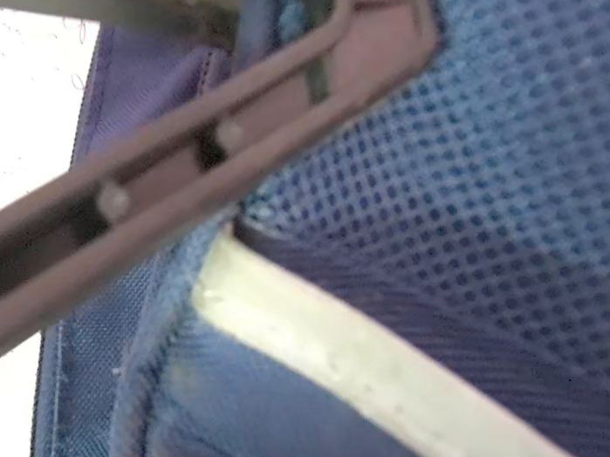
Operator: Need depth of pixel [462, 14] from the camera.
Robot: about 74 mm
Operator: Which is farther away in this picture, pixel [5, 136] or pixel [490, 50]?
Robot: pixel [5, 136]
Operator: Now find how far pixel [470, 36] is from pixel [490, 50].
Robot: about 3 mm
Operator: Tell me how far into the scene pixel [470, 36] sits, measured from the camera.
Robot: about 73 mm
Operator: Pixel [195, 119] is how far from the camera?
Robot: about 64 mm
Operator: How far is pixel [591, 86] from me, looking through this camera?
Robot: about 70 mm
